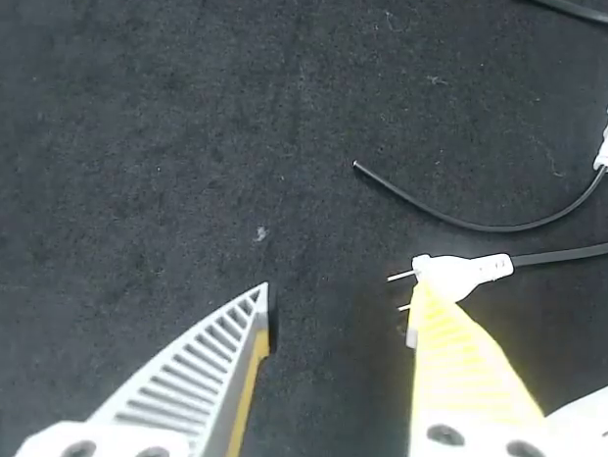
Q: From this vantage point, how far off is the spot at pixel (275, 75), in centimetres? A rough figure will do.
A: 21 centimetres
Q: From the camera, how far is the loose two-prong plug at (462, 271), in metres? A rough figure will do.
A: 0.18 metres
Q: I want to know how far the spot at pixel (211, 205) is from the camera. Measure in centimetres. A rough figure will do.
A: 20 centimetres
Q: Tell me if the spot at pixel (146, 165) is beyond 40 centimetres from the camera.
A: no
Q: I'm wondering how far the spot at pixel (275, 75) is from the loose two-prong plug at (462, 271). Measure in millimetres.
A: 125 millimetres
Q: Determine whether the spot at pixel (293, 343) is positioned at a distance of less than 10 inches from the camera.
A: yes
